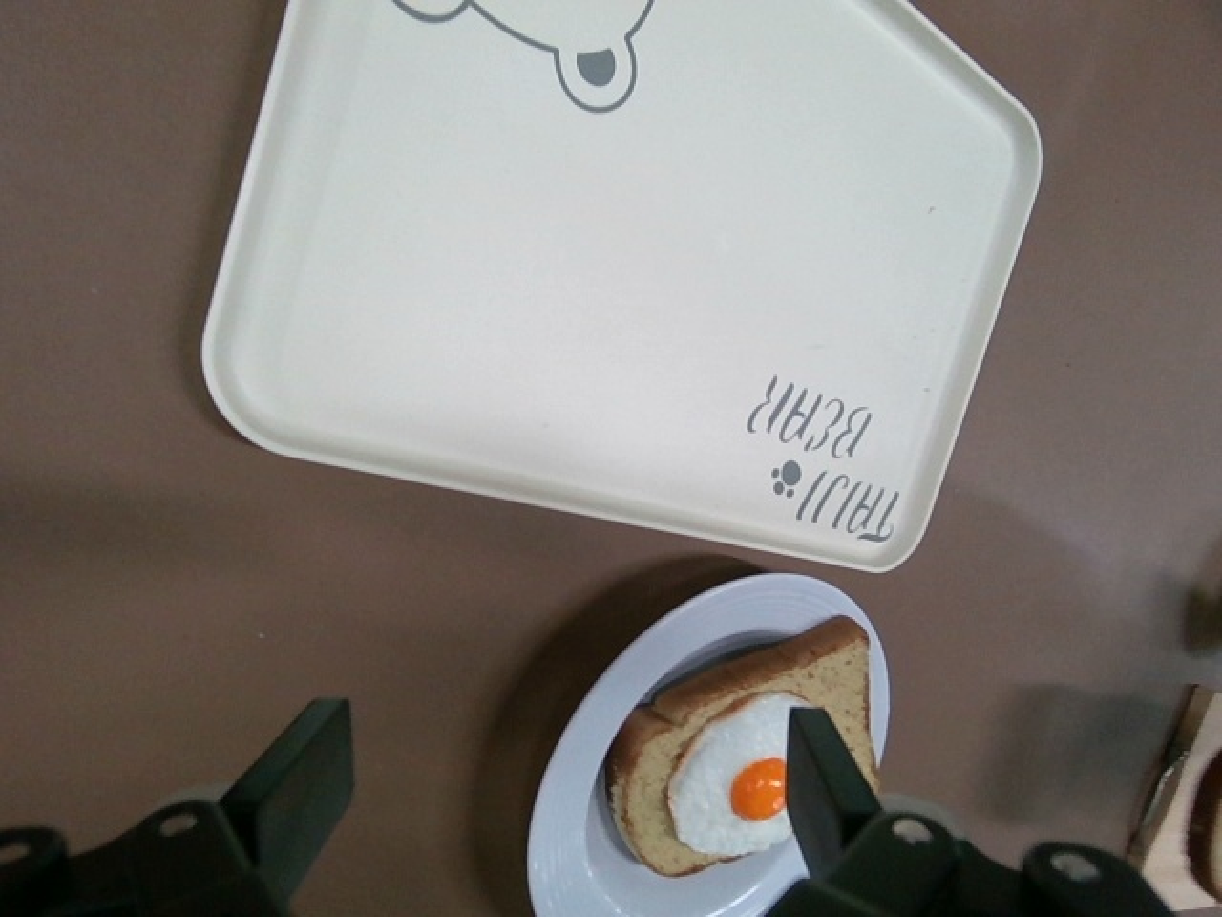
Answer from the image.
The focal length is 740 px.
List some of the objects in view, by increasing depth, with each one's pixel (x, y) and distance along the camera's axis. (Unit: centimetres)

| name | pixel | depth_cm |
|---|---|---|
| white plate | [579, 864] | 32.7 |
| white rectangular tray | [737, 272] | 33.6 |
| fried egg | [726, 788] | 34.9 |
| toast bread slice | [825, 665] | 35.8 |

